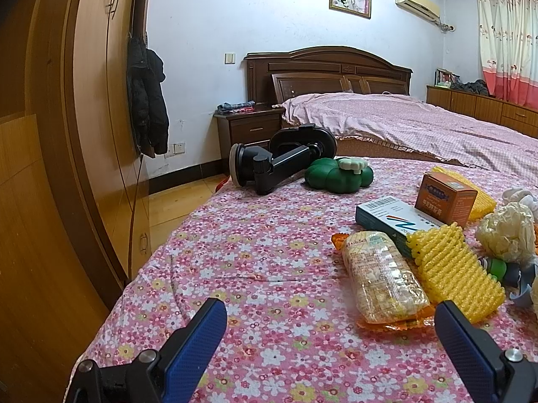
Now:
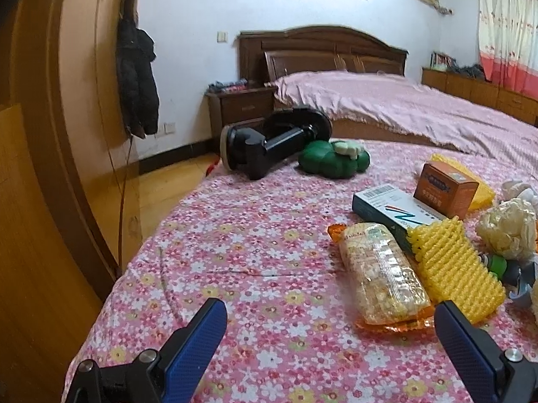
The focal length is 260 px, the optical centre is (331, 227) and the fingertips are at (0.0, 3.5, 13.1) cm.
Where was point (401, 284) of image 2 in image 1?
[400, 285]
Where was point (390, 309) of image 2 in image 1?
[389, 308]
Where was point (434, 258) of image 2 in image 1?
[433, 261]
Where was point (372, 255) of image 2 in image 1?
[373, 260]
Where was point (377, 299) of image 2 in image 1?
[377, 300]
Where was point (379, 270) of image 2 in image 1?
[379, 273]
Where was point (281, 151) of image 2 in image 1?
[287, 168]
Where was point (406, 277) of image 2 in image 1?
[405, 279]
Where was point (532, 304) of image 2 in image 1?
[533, 303]
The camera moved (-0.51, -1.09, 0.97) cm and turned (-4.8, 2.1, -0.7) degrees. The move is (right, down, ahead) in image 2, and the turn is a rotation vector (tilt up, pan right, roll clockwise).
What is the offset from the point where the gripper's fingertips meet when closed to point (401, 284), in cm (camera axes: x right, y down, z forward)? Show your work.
Same point in image 1: (400, 285)
Lens distortion: small
Corrected for the turn = (400, 285) rotated by (4.8, -2.1, 0.7) degrees = (388, 263)
Disparity in y = 263 - 284 = -21 px
Pixels from centre = 263 - 227 = 36 px
Depth = (focal length × move down - pixels from centre × move ahead) / disparity = (260 × (-1.09) - 36 × 0.97) / (-21) = (-283.4 - 34.92) / (-21) = -318.32 / (-21) = 15.2 cm
Right of the camera ≈ 4.2 cm
Down from the camera ≈ 3.4 cm
From the fingertips = (right, down, depth) - fingertips = (4.2, 3.4, 15.2) - (0.0, 3.5, 13.1) = (4.2, -0.1, 2.1) cm
Between the fingers? no
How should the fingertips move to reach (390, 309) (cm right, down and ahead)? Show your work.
Same point in image 1: (389, 308)
Lens distortion: small
Corrected for the turn = (389, 308) rotated by (4.8, -2.1, 0.7) degrees = (377, 285)
Disparity in y = 285 - 309 = -24 px
Pixels from centre = 285 - 227 = 58 px
Depth = (focal length × move down - pixels from centre × move ahead) / disparity = (260 × (-1.09) - 58 × 0.97) / (-24) = (-283.4 - 56.26) / (-24) = -339.66 / (-24) = 14.2 cm
Right of the camera ≈ 3.3 cm
Down from the camera ≈ 4.7 cm
From the fingertips = (right, down, depth) - fingertips = (3.3, 4.7, 14.2) - (0.0, 3.5, 13.1) = (3.3, 1.2, 1.1) cm
Between the fingers? maybe
